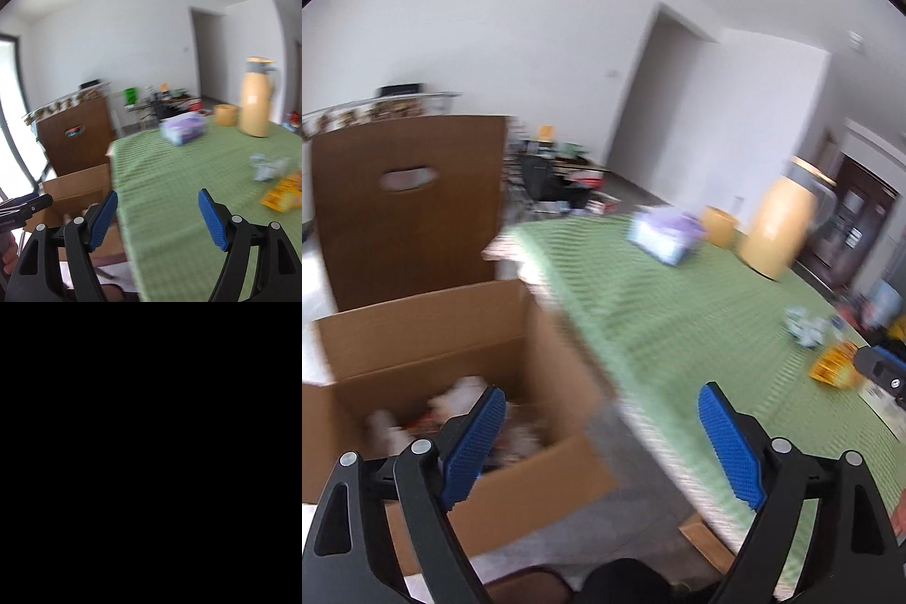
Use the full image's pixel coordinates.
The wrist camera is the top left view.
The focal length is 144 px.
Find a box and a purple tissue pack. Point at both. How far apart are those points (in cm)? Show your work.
Box: pixel (76, 186), depth ≈ 44.5 cm
Purple tissue pack: pixel (183, 130), depth ≈ 46.1 cm
Offset in the image plane ≈ 42.6 cm
Depth offset = 46.1 − 44.5 = 1.6 cm
Straight-line distance = √(offset in the image plane² + depth offset²) = √(42.6² + 1.6²) = 42.6 cm
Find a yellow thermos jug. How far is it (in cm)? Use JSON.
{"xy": [256, 100], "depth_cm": 40.6}
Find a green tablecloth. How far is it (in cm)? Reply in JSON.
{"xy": [182, 186], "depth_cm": 32.9}
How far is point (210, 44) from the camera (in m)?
2.816
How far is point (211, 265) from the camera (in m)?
0.166
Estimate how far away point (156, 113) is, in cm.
171.3
